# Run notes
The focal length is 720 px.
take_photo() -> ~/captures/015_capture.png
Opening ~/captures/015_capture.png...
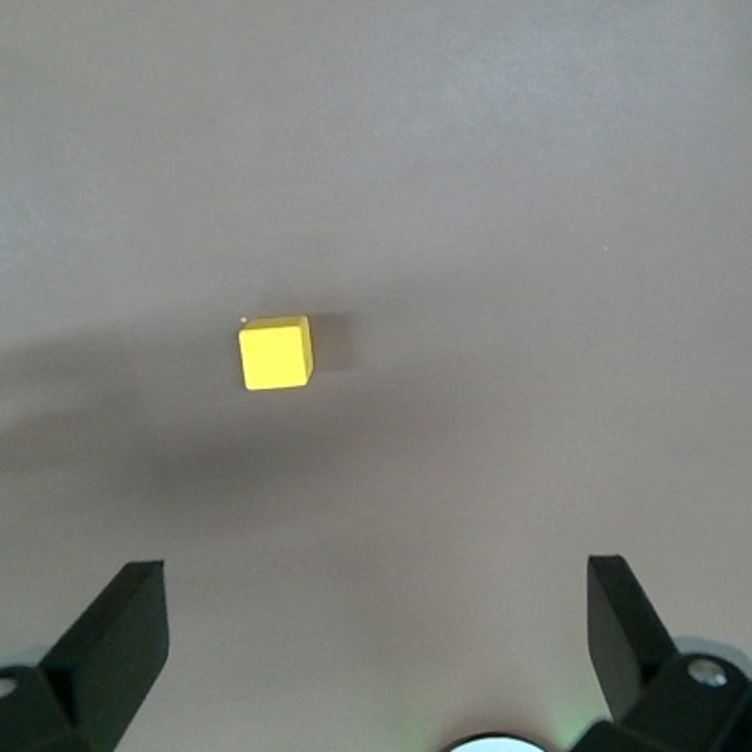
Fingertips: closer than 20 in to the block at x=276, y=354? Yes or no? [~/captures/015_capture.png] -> yes
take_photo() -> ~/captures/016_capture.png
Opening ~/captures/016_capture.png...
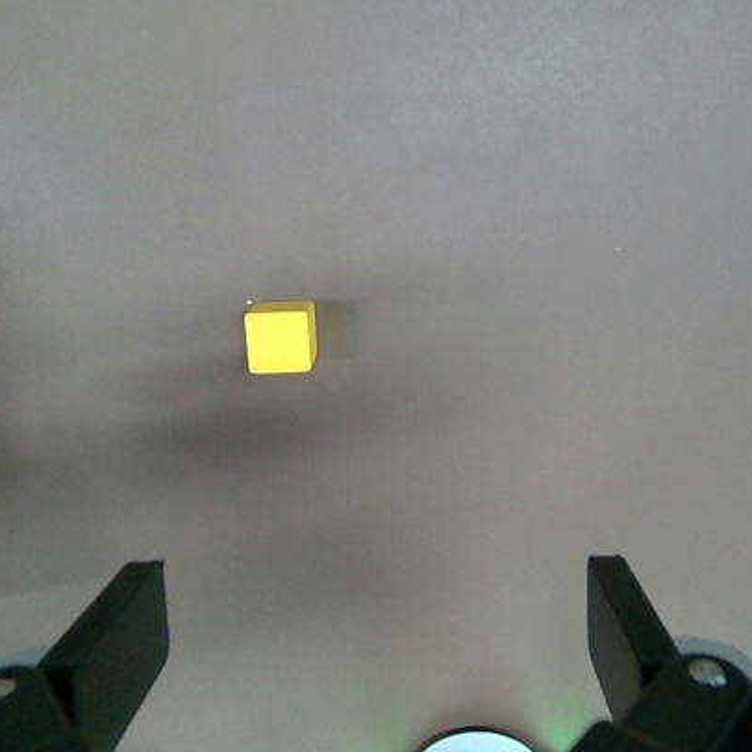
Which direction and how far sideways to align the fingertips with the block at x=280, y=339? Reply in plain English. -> Measured left/right from the fingertips, the block at x=280, y=339 sits 3.8 in left.
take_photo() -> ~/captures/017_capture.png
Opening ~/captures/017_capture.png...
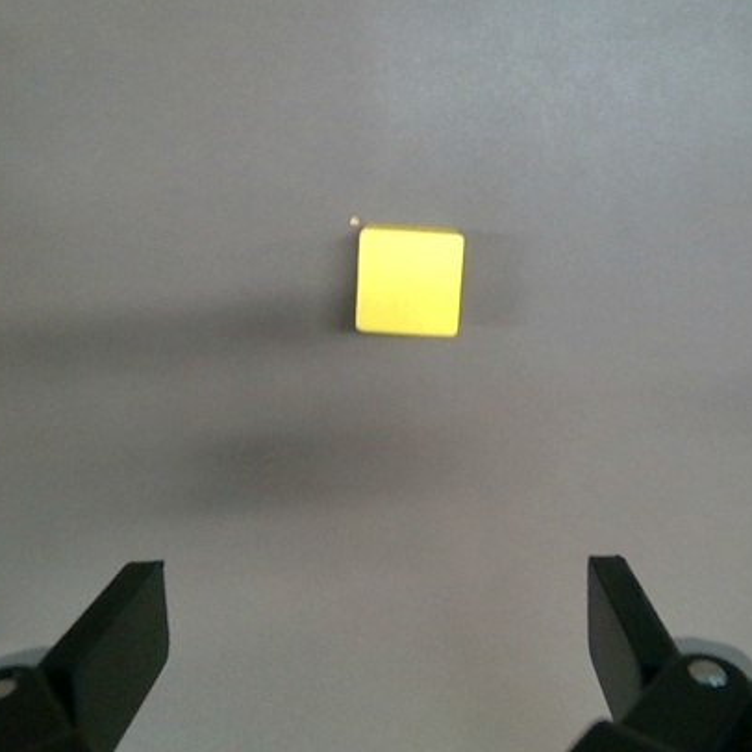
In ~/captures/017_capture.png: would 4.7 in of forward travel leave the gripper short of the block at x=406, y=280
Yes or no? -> yes
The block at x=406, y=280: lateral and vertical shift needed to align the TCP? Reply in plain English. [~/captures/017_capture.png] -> Aiming the tool tip at the block at x=406, y=280 without moving forward requires 0.2 in right and 2.1 in up.
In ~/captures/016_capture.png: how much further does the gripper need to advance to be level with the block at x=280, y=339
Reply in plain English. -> Counting only the direction the gripper points, the block at x=280, y=339 is ahead of the jaw tips by 15.4 in.
